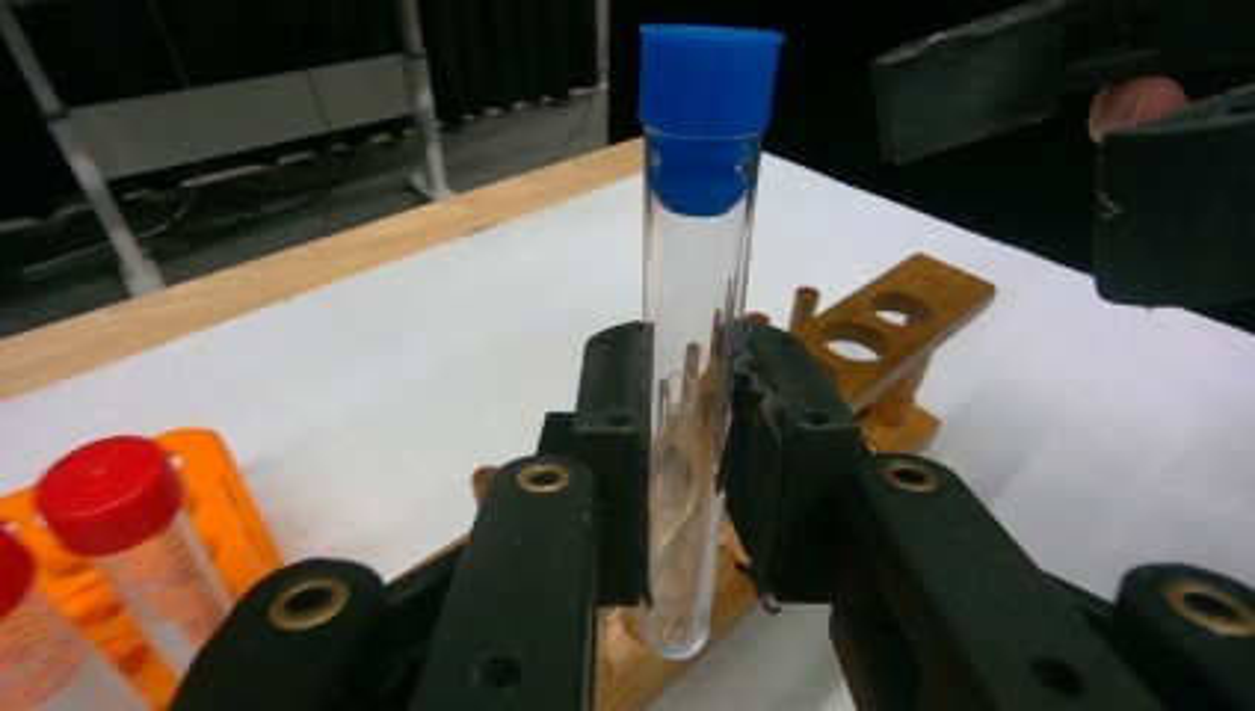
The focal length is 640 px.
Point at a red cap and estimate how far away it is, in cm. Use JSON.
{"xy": [110, 490], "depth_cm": 11.5}
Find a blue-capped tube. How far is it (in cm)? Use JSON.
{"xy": [708, 66], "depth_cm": 5.9}
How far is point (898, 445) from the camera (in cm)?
27.8
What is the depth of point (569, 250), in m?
0.43
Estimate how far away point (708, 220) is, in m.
0.07
